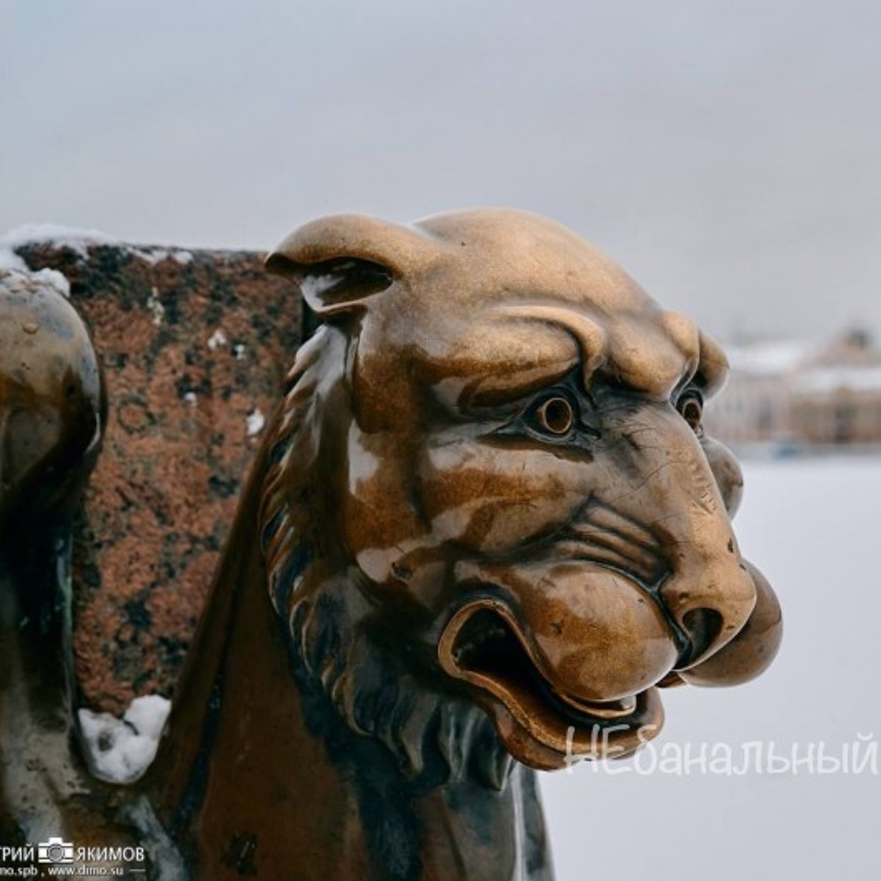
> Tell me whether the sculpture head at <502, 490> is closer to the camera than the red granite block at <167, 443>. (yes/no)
yes
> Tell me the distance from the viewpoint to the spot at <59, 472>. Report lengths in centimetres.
103.7 cm
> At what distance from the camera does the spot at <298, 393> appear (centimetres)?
102.4 cm
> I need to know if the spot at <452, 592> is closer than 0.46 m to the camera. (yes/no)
no
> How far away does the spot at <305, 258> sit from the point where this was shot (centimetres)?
98.9 cm
